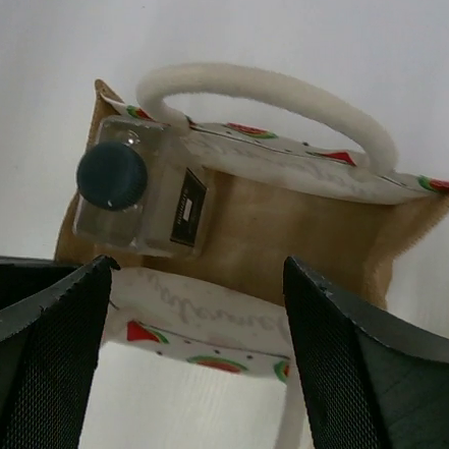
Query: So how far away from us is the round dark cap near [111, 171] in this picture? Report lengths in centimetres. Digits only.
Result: 19.9
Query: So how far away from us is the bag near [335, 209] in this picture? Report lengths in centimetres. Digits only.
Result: 34.3
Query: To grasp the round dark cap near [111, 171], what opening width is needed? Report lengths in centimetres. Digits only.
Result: 3.6
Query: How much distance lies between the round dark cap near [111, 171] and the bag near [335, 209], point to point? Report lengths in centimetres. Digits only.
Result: 21.5
